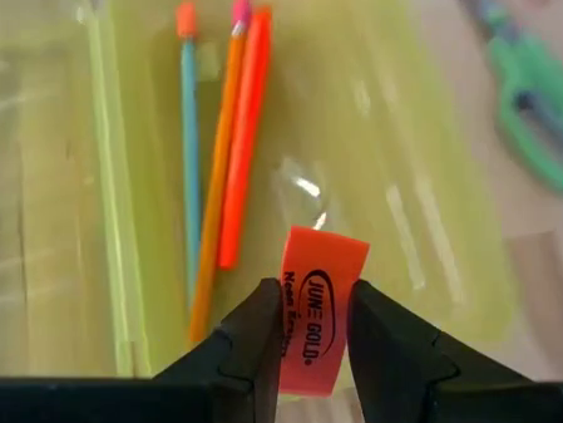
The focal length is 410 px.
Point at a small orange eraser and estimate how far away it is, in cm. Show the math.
Pixel: (315, 311)
Opposite edges: (294, 394), (330, 233)
Size in pixels = √((330 − 294)² + (394 − 233)²) = 165 px
Physical size ≈ 4.1 cm
Depth = focal length × physical size / size in pixels = 410 × 4.1 / 165 = 10.2 cm
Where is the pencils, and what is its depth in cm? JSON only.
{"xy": [220, 163], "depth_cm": 19.5}
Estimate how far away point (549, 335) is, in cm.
18.9
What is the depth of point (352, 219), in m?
0.20
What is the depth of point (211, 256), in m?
0.18
